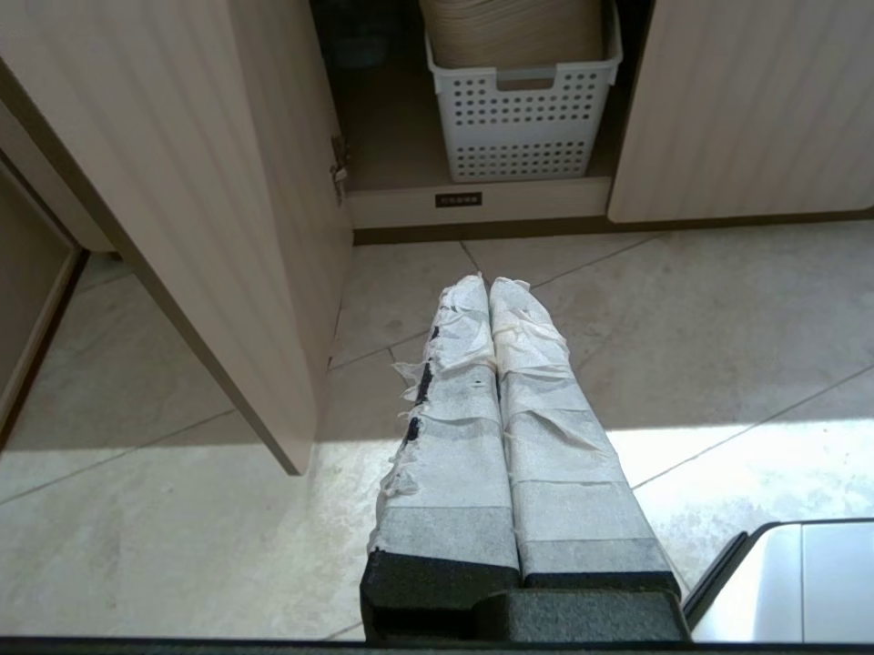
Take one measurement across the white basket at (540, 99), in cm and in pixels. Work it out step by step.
Actual size ≈ 23.4 cm
Edges: (441, 118), (609, 87)
Apparent size = √((609 − 441)² + (118 − 87)²) = 171 px
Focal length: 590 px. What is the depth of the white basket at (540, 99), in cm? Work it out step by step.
Distance = focal length × actual size / apparent size = 590 × 23.4 / 171 = 80.7 cm
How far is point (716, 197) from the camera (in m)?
0.869
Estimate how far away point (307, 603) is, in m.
0.681
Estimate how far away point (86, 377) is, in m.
0.880
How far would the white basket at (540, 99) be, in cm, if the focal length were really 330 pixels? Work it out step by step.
Distance = focal length × actual size / apparent size = 330 × 23.4 / 171 = 45.2 cm
